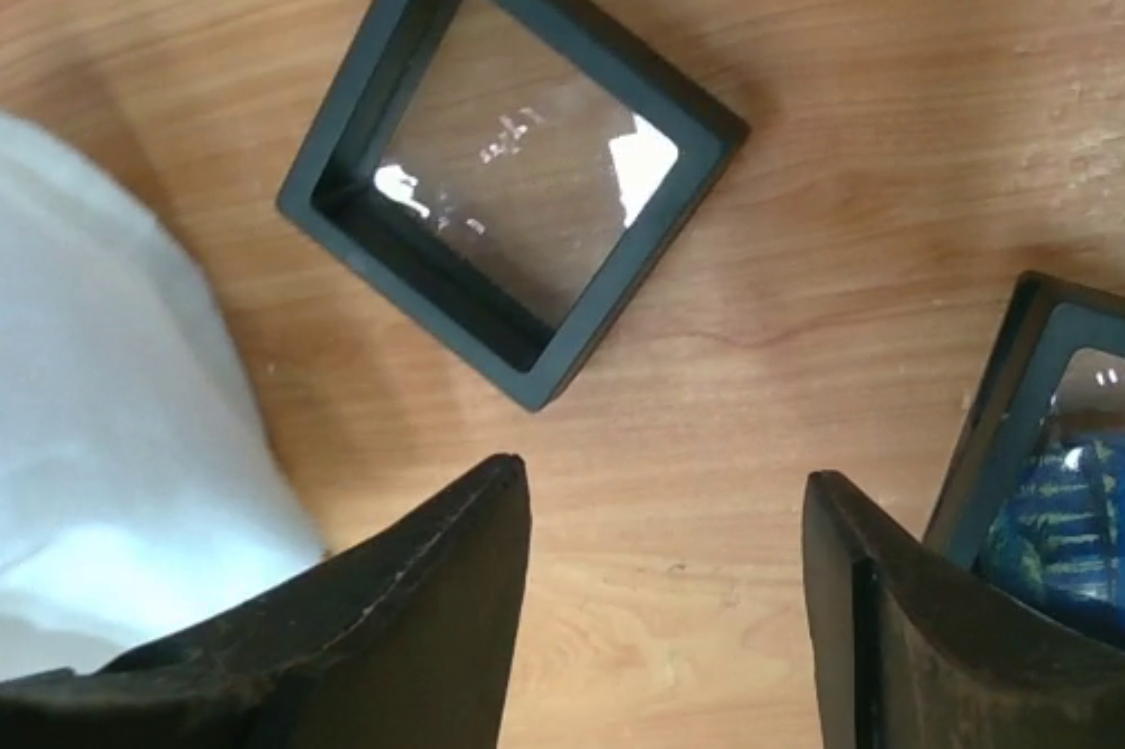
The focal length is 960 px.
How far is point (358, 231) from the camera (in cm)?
19.6
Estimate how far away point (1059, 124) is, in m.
0.168
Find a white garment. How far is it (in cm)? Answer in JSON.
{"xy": [27, 501], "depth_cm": 18.2}
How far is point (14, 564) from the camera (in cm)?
18.2
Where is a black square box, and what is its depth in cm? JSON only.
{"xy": [508, 258], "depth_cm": 20.7}
